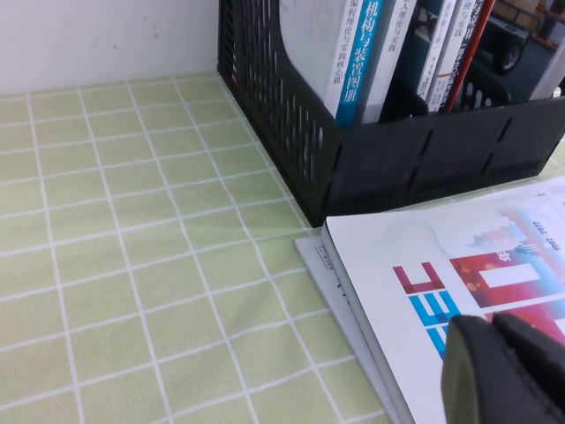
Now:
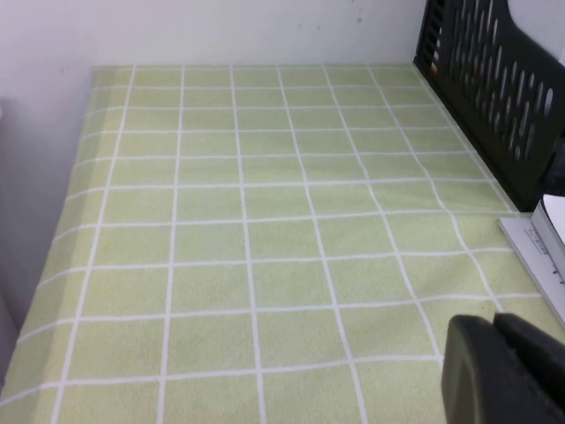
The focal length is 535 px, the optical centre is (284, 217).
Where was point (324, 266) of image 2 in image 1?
[142, 321]
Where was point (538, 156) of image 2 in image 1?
[319, 183]
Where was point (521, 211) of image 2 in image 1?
[313, 227]
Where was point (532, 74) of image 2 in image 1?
[307, 111]
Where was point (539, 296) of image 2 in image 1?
[327, 310]
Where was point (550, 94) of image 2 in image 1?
[321, 131]
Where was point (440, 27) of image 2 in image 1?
[233, 42]
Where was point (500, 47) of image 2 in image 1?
[281, 79]
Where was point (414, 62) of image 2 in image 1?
[217, 69]
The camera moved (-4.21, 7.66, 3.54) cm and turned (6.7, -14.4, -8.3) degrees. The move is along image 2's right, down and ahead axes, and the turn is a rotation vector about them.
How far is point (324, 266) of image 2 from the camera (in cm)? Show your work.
In image 1: (142, 321)
Lens distortion: small
With the camera's turn undone = (142, 321) rotated by (-6.7, 14.4, 8.3) degrees = (260, 371)
Shift in y = 371 − 266 = 105 px
Pixels from centre = 371 − 217 = 154 px
Depth = (focal length × move down − pixels from centre × move ahead) / shift = (535 × 7.66 − 154 × 3.54) / 105 = (4098.1 − 545.16) / 105 = 3552.94 / 105 = 33.8 cm
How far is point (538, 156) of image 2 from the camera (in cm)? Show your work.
In image 1: (319, 183)
Lens distortion: small
With the camera's turn undone = (319, 183) rotated by (-6.7, 14.4, 8.3) degrees = (459, 261)
Shift in y = 261 − 156 = 105 px
Pixels from centre = 261 − 217 = 44 px
Depth = (focal length × move down − pixels from centre × move ahead) / shift = (535 × 7.66 − 44 × 3.54) / 105 = (4098.1 − 155.76) / 105 = 3942.34 / 105 = 37.5 cm
